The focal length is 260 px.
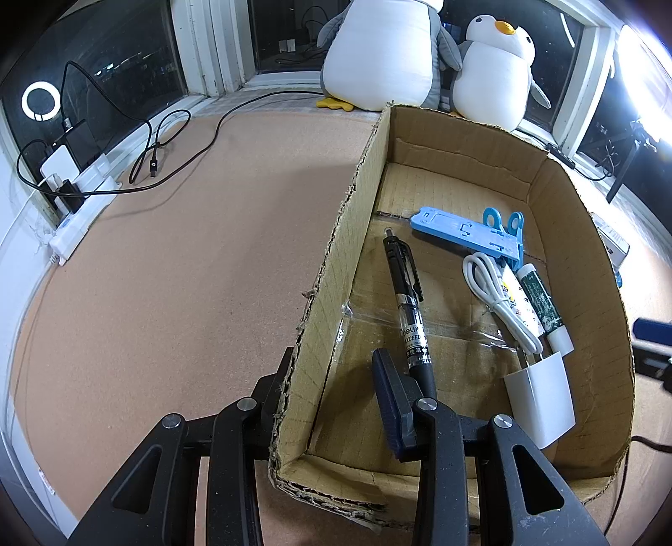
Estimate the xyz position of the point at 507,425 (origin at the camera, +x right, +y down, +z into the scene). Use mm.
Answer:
(54, 45, 61)

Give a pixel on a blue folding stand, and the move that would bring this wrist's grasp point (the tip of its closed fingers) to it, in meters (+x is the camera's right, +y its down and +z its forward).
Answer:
[462,229], offset (0.081, -0.072, 0.022)

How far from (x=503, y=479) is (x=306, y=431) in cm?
8.1

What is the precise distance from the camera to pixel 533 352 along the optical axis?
0.341ft

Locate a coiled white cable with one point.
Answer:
[500,303]

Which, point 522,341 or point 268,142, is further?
point 268,142

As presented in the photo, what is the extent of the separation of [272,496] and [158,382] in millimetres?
95

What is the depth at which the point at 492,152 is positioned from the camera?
183 mm

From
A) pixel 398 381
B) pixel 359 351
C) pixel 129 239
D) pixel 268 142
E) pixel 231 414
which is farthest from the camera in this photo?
pixel 268 142

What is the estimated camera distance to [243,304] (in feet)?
0.497

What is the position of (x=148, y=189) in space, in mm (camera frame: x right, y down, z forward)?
(-220, -112, 223)

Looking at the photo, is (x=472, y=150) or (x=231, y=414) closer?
(x=231, y=414)

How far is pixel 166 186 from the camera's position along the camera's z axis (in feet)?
0.725

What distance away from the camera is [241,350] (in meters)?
0.137

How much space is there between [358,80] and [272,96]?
0.602 feet

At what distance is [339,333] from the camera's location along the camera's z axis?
0.447ft

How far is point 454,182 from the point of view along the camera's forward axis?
208mm

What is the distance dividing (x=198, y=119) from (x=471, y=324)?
1.567ft

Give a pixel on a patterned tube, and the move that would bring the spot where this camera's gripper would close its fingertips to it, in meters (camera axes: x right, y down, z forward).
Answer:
[521,303], offset (0.117, -0.024, 0.005)

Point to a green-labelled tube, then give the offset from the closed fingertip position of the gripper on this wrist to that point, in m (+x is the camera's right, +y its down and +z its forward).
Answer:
(542, 300), offset (0.135, -0.025, 0.002)

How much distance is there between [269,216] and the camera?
0.621 ft

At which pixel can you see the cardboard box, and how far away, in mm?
(336, 252), 101 mm

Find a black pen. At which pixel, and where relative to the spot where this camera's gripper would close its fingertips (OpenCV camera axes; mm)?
(408, 303), offset (37, -26, 4)
